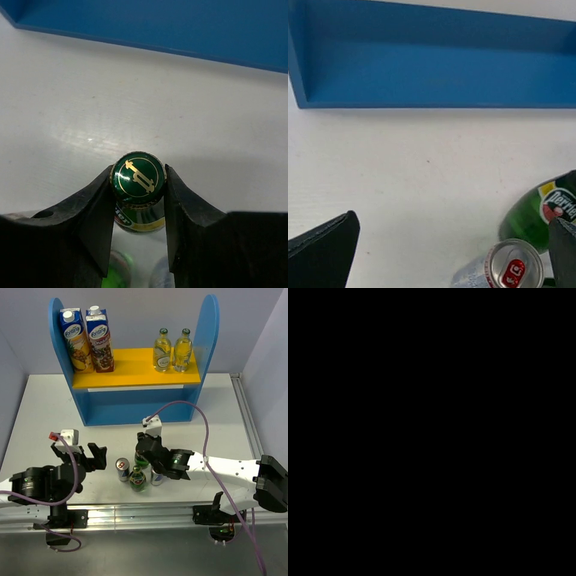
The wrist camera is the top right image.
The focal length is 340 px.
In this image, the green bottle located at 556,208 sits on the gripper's right.
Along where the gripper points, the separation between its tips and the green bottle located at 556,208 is 10.7 centimeters.
